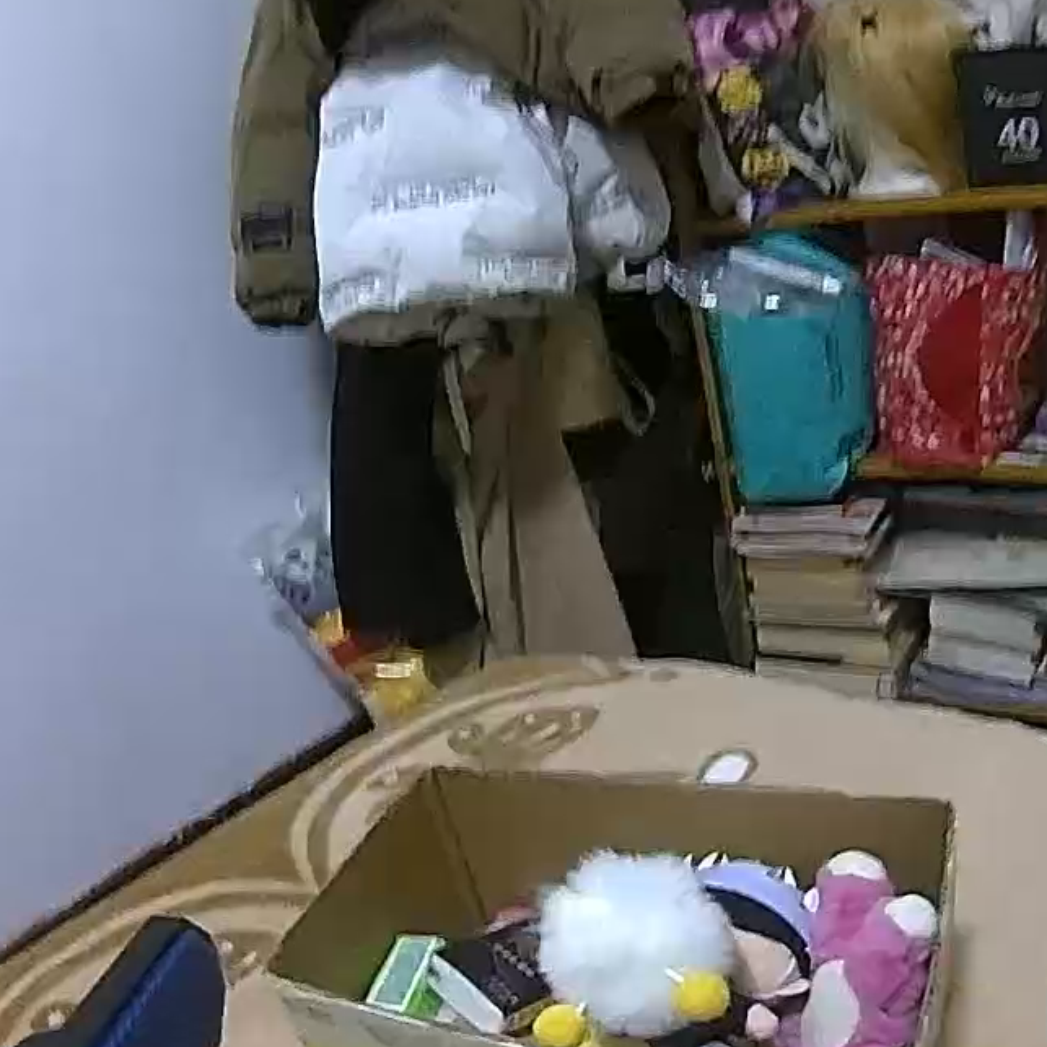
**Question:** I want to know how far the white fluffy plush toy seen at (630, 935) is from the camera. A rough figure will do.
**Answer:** approximately 31 cm

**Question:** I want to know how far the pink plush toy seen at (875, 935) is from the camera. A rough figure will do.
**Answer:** approximately 32 cm

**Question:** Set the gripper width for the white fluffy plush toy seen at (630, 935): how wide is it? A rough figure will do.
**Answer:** approximately 6 cm

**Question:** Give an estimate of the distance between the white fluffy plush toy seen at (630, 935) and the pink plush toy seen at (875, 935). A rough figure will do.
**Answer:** approximately 9 cm

